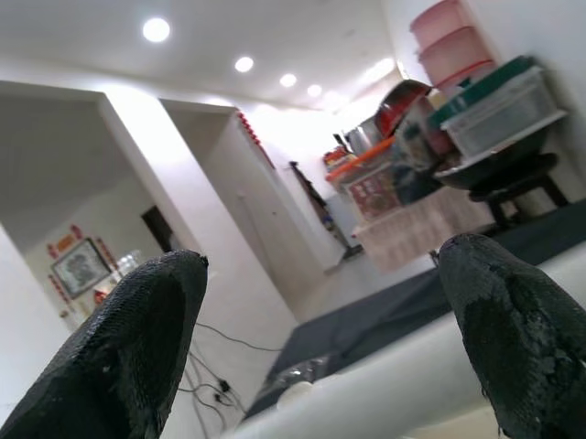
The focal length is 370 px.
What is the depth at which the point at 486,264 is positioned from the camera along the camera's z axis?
0.259 feet

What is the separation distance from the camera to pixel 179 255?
0.291ft

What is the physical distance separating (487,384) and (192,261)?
0.232 ft

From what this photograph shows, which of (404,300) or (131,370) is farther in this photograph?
(404,300)

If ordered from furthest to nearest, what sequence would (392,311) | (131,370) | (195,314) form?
(392,311)
(195,314)
(131,370)

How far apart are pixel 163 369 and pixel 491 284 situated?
6.7 centimetres

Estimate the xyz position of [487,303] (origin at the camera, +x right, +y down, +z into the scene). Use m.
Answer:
(0.040, 0.017, 0.078)

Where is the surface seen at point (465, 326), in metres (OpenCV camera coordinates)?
(0.040, 0.024, 0.087)

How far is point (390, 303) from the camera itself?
74.0 cm

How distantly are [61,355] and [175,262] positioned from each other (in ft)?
0.09

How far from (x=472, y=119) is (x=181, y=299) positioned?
1.22 metres

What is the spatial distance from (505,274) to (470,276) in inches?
0.47

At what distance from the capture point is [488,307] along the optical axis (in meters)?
0.08

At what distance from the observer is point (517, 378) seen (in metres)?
0.07

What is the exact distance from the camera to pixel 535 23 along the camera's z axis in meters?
0.94

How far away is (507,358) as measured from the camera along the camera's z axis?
7.2 cm

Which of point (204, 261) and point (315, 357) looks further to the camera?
point (315, 357)

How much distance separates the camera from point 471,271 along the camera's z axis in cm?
8.4

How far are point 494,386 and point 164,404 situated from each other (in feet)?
0.22

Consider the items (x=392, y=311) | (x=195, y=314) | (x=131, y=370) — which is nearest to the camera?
(x=131, y=370)

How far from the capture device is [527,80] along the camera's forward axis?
1.03 m

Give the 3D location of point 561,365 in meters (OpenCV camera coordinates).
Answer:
(0.043, 0.023, 0.061)
